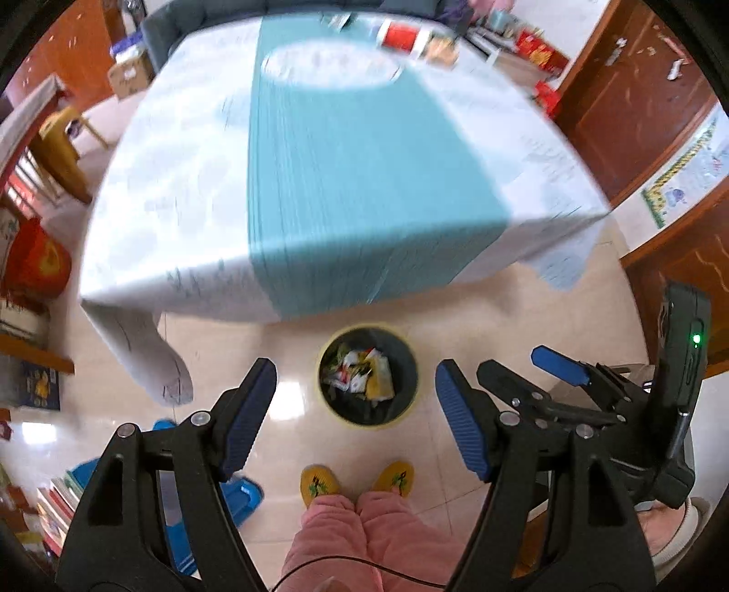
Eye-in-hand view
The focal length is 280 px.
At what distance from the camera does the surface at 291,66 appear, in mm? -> approx. 290 millimeters
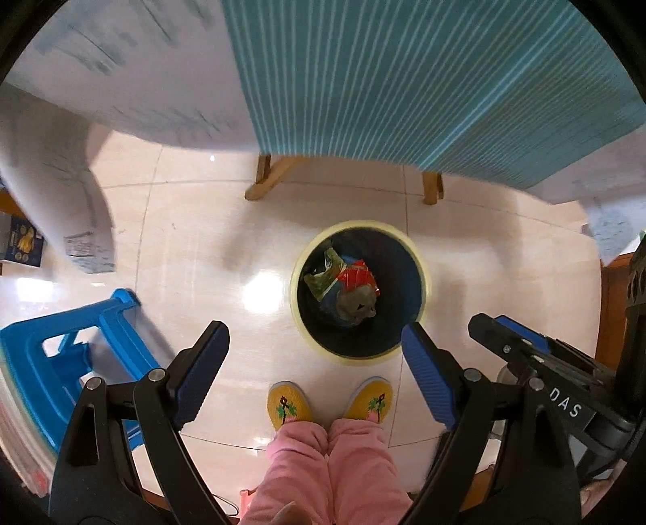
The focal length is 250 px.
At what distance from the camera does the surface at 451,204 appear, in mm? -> approx. 714 millimeters
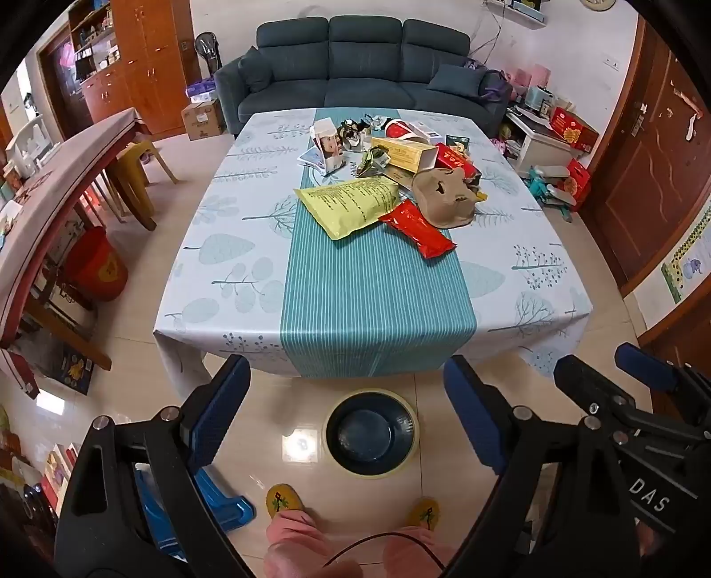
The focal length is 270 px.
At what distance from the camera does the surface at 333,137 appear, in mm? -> approx. 413 millimeters
